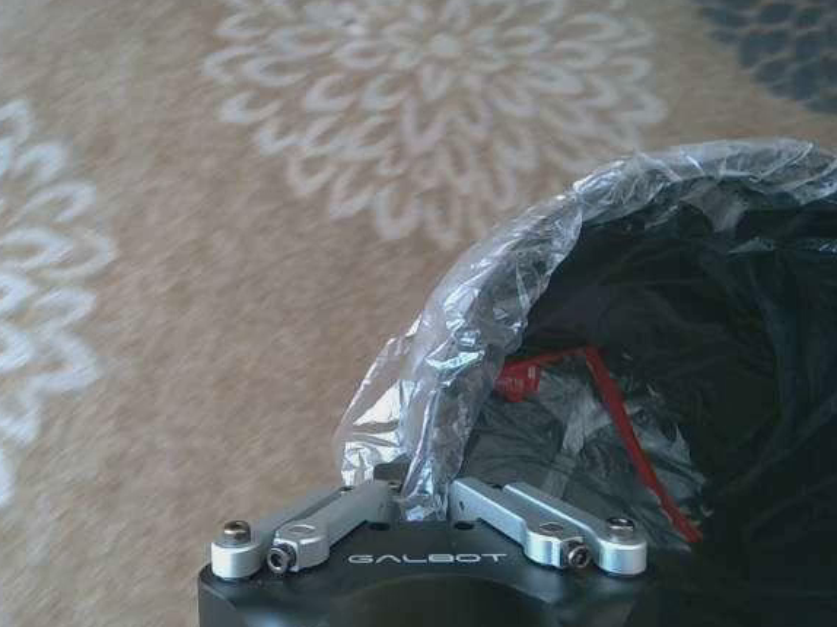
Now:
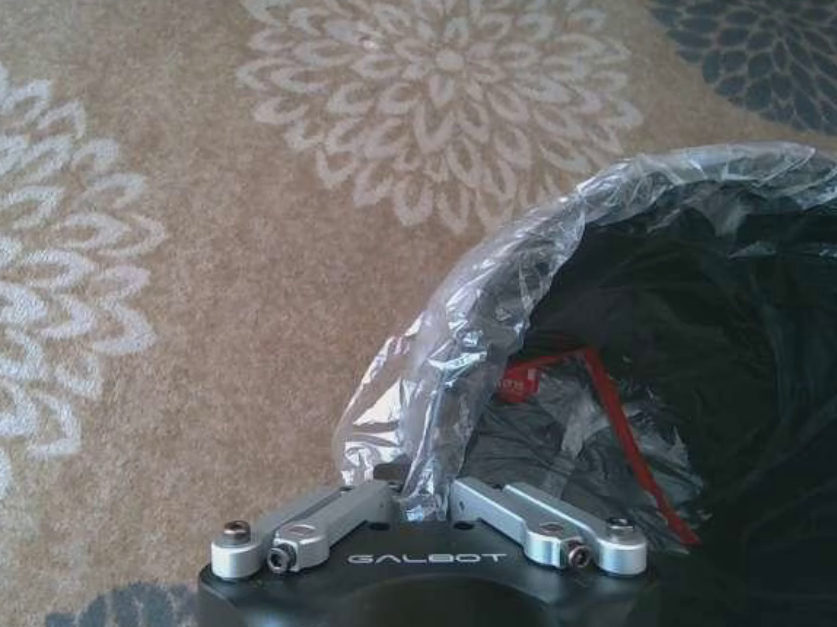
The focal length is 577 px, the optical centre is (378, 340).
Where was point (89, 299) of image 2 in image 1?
[27, 327]
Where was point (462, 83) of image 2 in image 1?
[459, 73]
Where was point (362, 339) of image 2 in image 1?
[334, 372]
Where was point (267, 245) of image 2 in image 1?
[229, 264]
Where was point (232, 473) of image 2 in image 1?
[181, 527]
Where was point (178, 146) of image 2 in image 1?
[133, 150]
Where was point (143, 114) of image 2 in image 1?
[95, 113]
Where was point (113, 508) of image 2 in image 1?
[44, 568]
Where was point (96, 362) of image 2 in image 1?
[33, 400]
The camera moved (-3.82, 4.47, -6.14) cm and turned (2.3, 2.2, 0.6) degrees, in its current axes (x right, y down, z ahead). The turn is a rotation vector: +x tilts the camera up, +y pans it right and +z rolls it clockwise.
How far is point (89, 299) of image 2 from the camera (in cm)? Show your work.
Same point in image 1: (27, 327)
Lens distortion: small
With the camera's turn undone = (27, 327) rotated by (-2.3, -2.2, -0.6) degrees = (-4, 354)
Disparity in x = -4 - 89 = -93 px
Pixels from centre = -4 - 378 = -382 px
Depth = (focal length * move right - pixels from centre * move ahead) / disparity = (577 * (-3.82) - (-382) * (-6.14)) / (-93) = (-2204.14 - 2345.48) / (-93) = -4549.62 / (-93) = 48.9 cm
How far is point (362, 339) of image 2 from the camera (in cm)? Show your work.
Same point in image 1: (334, 372)
Lens distortion: small
With the camera's turn undone = (334, 372) rotated by (-2.3, -2.2, -0.6) degrees = (312, 396)
Disparity in y = 396 - 339 = 57 px
Pixels from centre = 396 - 340 = 56 px
Depth = (focal length * move down - pixels from centre * move ahead) / disparity = (577 * 4.47 - 56 * (-6.14)) / 57 = (2579.19 - (-343.84)) / 57 = 2923.03 / 57 = 51.3 cm
